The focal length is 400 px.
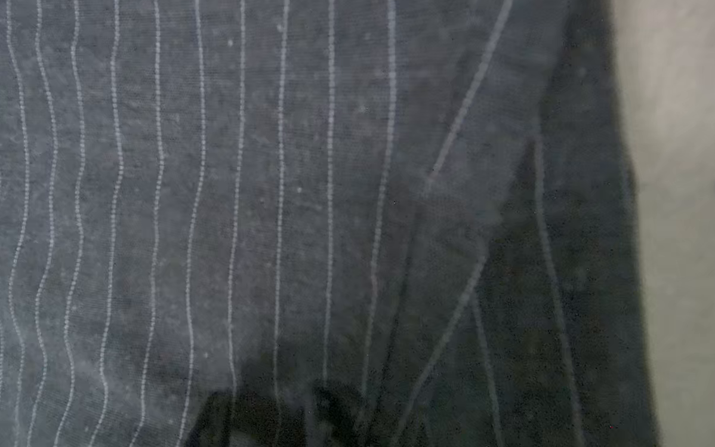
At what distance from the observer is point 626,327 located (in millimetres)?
85

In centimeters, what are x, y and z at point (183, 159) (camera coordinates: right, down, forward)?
(-4.3, -1.5, 9.2)

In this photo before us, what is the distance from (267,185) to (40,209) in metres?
0.075

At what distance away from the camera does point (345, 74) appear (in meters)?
0.079

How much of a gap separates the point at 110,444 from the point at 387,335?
94 millimetres

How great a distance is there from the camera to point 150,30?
0.279 feet

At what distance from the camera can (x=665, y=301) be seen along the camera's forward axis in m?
0.083

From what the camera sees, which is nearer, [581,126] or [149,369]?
[581,126]

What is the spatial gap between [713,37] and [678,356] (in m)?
0.049

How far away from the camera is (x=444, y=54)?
0.246 feet

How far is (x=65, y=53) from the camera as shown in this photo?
9.0 cm

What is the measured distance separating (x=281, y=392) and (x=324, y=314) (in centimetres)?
2.3

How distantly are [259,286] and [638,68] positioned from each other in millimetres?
82

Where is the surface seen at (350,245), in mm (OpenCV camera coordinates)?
(-3, 4, 91)

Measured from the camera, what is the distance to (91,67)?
90 mm

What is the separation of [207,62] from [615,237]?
0.086m

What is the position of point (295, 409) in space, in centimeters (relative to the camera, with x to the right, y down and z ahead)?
(-1.6, 4.2, 10.1)

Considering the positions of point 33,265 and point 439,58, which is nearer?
point 439,58

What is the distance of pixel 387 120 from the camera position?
0.080 meters

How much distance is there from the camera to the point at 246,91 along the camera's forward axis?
0.084 metres
